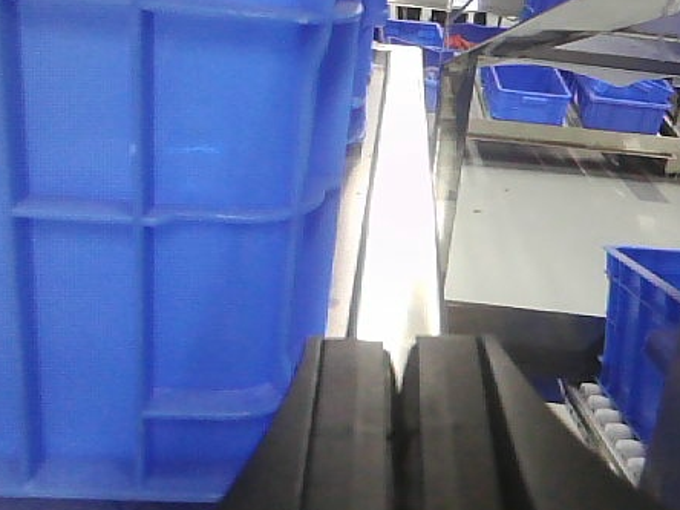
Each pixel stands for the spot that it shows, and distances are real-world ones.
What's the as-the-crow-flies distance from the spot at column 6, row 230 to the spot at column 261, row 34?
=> 3 inches
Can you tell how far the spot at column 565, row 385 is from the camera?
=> 37 inches
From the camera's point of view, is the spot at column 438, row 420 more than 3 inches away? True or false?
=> true
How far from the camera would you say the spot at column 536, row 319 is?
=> 38 inches
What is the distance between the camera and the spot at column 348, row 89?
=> 9 inches
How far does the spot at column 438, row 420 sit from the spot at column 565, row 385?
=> 35 inches
